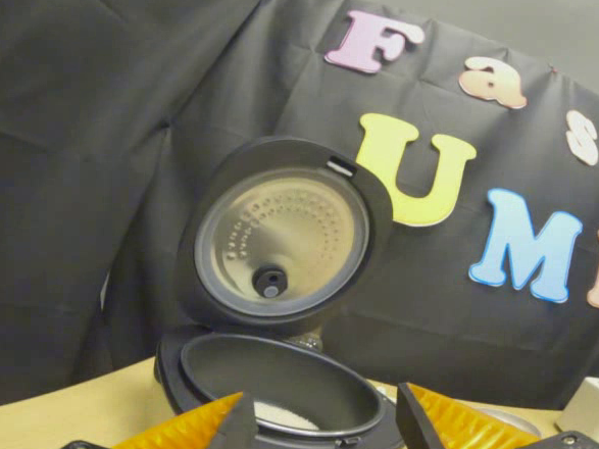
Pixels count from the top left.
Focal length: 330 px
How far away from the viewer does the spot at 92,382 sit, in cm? 35.0 cm
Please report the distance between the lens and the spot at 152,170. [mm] 858 mm
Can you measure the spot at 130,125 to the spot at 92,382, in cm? 67.9 cm
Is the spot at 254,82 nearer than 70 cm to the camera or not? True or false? False
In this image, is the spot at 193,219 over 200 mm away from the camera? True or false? True
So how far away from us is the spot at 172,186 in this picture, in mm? 877 mm
